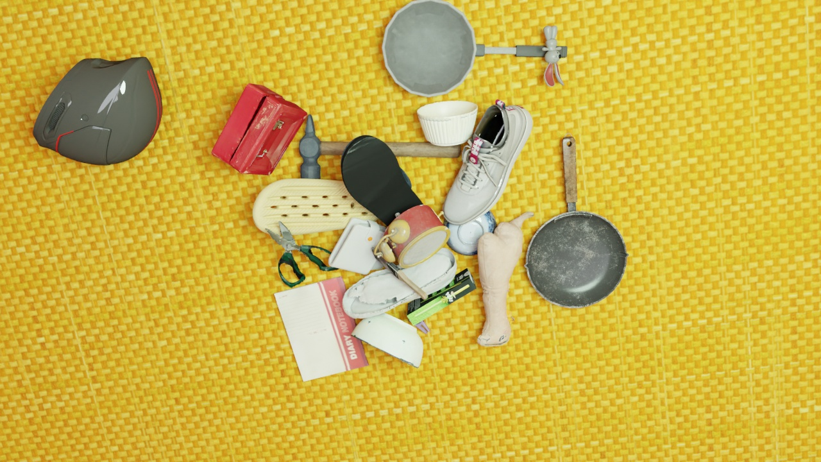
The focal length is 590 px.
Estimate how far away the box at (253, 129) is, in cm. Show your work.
Edge pixels: (279, 95), (236, 169)
Physical size across the line of sight ≈ 16.4 cm
Size in pixels = √((279 - 236)² + (169 - 95)²) = 86 px
Depth = focal length · physical size / size in pixels = 590 · 16.4 / 86 = 112.5 cm
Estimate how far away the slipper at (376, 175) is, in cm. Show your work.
Edge pixels: (350, 142), (395, 217)
Physical size across the line of sight ≈ 16.8 cm
Size in pixels = √((395 - 350)² + (217 - 142)²) = 87 px
Depth = focal length · physical size / size in pixels = 590 · 16.8 / 87 = 113.9 cm
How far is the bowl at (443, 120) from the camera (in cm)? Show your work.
Edge pixels: (416, 113), (477, 113)
Physical size across the line of sight ≈ 11.6 cm
Size in pixels = 477 - 416 = 61 px
Depth = focal length · physical size / size in pixels = 590 · 11.6 / 61 = 112.2 cm
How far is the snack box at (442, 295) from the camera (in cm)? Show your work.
Edge pixels: (407, 317), (472, 277)
Physical size across the line of sight ≈ 15.5 cm
Size in pixels = √((472 - 407)² + (317 - 277)²) = 76 px
Depth = focal length · physical size / size in pixels = 590 · 15.5 / 76 = 120.3 cm
